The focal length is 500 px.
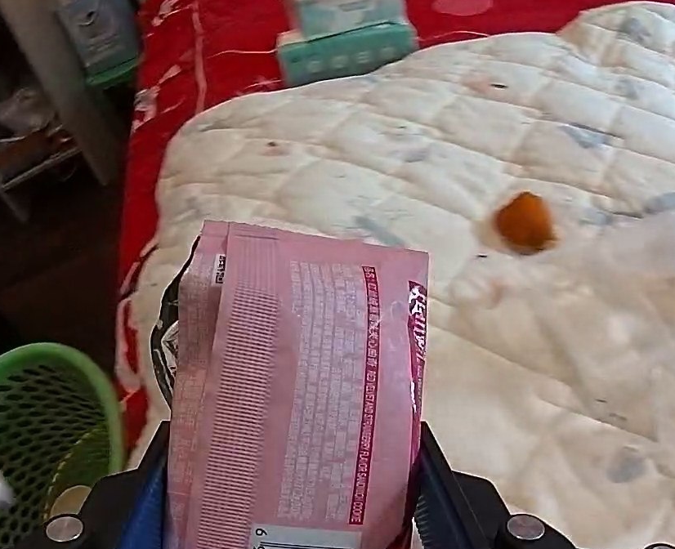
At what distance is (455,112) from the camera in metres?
0.424

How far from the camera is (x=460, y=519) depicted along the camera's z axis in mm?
79

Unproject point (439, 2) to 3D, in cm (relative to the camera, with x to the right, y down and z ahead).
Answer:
(15.5, -39.6, 64.9)

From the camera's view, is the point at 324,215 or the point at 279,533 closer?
the point at 279,533

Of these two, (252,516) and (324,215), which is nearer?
(252,516)

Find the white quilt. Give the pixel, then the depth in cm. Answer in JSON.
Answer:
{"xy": [619, 405], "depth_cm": 22.7}

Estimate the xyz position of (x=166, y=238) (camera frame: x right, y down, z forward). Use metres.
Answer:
(-0.141, -0.031, 0.400)

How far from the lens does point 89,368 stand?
16.06 inches

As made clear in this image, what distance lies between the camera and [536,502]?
198mm

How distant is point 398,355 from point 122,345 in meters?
0.400

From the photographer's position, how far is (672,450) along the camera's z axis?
200 millimetres

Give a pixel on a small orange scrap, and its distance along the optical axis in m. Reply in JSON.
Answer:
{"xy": [525, 224], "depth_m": 0.310}

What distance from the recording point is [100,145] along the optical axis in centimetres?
150.8

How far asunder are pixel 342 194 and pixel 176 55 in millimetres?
719

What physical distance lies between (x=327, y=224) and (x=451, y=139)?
14.2 cm

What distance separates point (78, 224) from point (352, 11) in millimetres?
1225

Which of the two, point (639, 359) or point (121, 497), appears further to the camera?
point (639, 359)

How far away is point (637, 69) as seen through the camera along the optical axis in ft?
1.465

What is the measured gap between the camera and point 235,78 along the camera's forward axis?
23.28 inches

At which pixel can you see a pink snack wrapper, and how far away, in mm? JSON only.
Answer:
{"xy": [292, 454], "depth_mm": 99}
